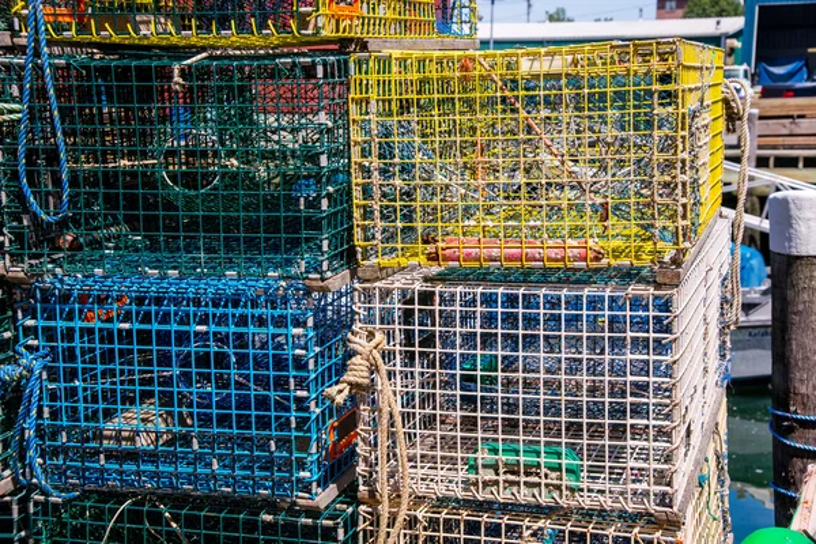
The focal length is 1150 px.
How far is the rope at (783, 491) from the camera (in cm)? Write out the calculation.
Edges: (770, 486), (799, 495)
Actual size ≈ 13.4 cm
Size in the image = √((799 − 770)² + (495 − 486)²) = 30 px
Depth = focal length × actual size ÷ size in the image = 1150 × 13.4 ÷ 30 = 513.7 cm
